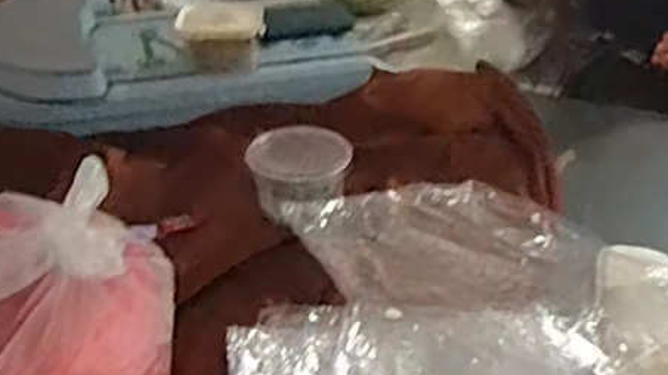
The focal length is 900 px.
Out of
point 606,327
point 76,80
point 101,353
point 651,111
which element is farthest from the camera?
point 651,111

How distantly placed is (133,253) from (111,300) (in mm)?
54

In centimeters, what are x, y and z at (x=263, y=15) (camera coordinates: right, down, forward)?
(-9.0, -22.1, 118.3)

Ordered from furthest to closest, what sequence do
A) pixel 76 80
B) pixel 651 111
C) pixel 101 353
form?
pixel 651 111 > pixel 76 80 > pixel 101 353

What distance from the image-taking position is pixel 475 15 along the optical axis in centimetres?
150.5

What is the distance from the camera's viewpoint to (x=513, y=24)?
1506 millimetres

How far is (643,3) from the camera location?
1.444 metres

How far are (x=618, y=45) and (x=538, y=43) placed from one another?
12.9 centimetres

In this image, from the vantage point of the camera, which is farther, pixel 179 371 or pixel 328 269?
pixel 328 269

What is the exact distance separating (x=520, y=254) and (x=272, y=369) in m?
0.296

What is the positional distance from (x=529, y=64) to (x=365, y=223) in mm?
690

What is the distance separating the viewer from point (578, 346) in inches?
29.90

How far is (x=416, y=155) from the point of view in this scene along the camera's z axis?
110.4 cm

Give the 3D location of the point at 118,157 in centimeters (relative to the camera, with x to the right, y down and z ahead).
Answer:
(-25.1, -3.4, 106.8)

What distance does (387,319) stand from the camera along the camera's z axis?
0.805 meters

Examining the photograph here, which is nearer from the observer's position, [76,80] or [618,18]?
[76,80]

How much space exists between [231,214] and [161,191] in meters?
0.088

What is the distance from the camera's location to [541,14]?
4.898 feet

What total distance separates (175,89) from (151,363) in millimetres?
550

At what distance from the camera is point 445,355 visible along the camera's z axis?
77.4 cm

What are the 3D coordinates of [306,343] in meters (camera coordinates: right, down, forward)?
(-0.024, 0.138, 0.784)

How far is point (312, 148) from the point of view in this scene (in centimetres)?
97.3

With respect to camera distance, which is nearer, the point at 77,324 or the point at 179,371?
the point at 77,324
